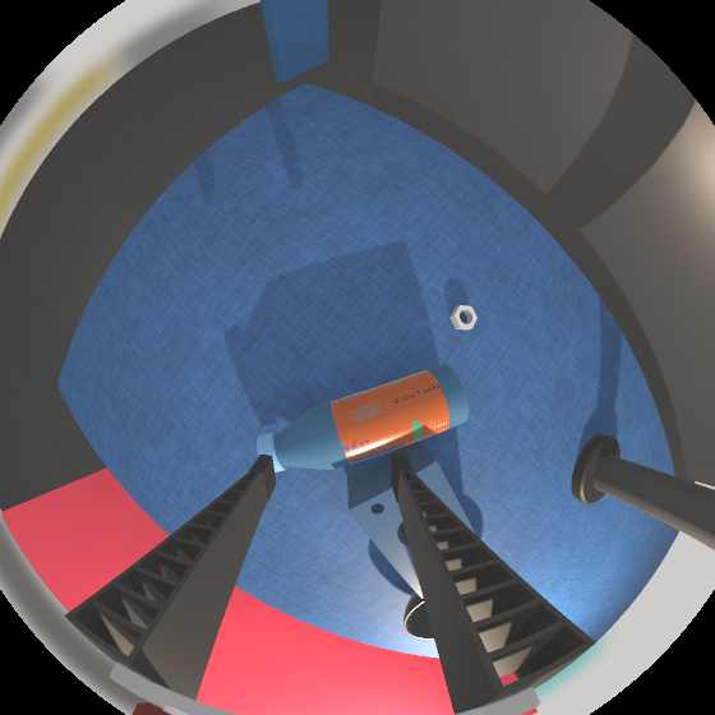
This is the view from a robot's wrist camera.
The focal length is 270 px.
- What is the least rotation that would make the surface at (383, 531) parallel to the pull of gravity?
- approx. 90°
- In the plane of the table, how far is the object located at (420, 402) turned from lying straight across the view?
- approx. 18°
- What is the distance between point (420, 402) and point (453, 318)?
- approx. 86 millimetres
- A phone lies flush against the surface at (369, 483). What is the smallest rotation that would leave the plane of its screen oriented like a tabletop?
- approx. 90°
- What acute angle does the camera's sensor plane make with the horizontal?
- approx. 4°
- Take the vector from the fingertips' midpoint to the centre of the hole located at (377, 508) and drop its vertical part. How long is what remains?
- approx. 48 millimetres
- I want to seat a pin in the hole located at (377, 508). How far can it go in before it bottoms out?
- approx. 11 millimetres
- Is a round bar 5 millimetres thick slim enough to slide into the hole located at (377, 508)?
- yes
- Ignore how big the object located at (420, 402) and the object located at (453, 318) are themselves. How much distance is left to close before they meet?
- approx. 38 millimetres
